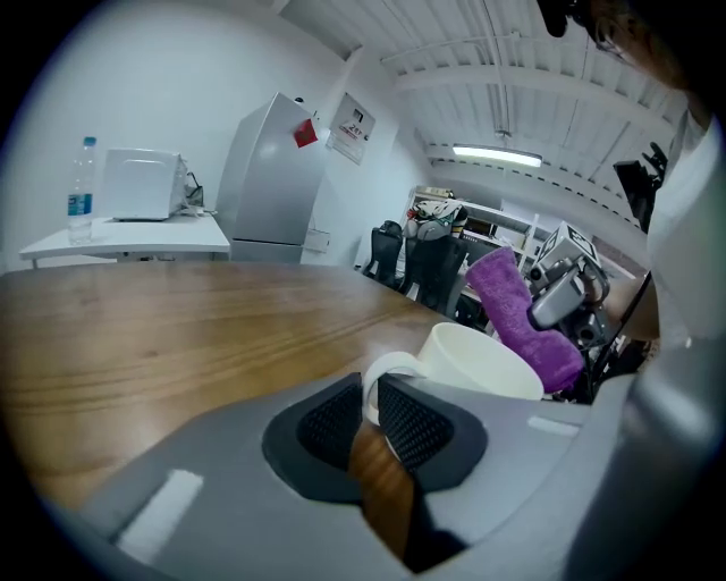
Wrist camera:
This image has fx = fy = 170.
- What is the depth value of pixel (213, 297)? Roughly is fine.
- about 0.2 m
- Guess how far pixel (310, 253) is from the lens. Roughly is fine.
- about 1.7 m
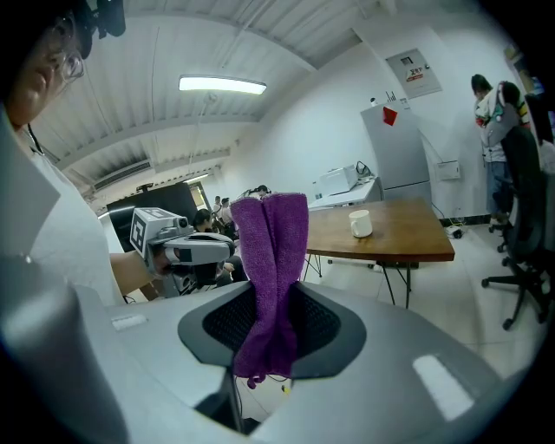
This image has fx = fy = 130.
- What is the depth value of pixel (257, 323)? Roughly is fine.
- about 0.1 m
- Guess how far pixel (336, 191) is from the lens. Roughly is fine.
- about 1.4 m
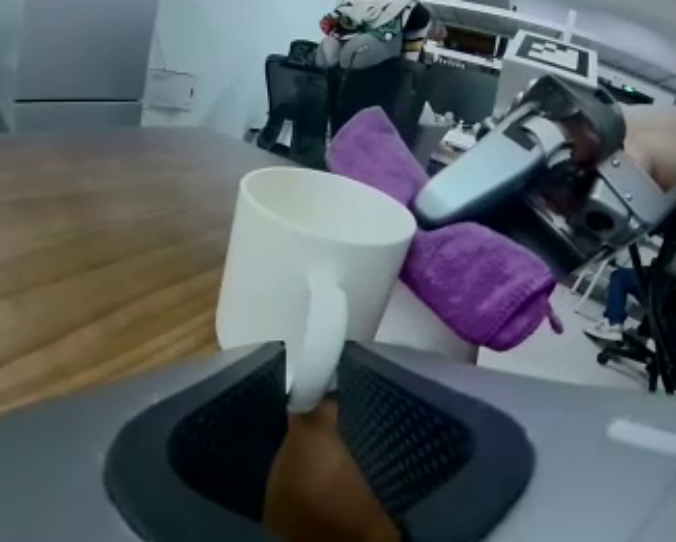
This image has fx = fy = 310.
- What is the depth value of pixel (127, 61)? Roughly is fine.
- about 0.8 m
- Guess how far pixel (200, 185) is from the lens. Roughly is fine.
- about 0.3 m
